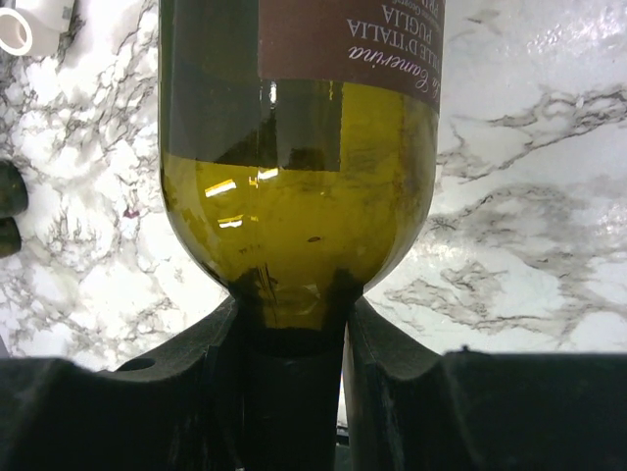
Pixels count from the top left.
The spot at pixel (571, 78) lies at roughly 17 centimetres from the camera.
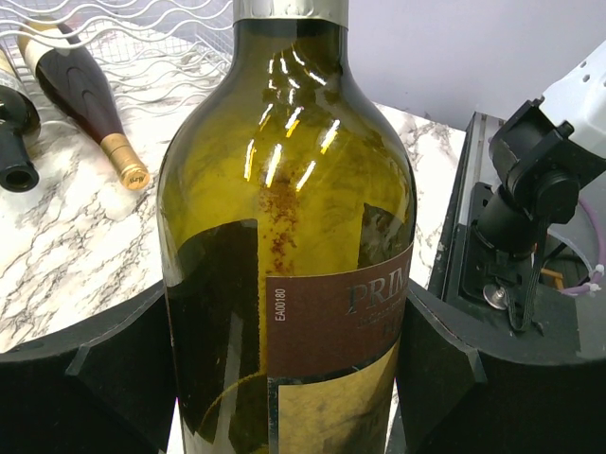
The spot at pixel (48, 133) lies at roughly 45 centimetres from the camera.
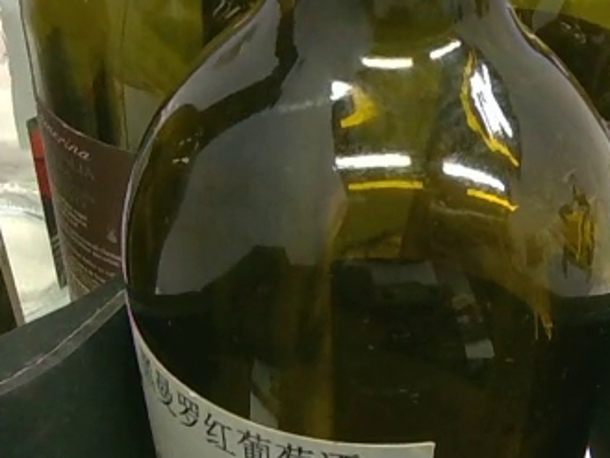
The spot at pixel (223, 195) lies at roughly 9 centimetres from the camera.
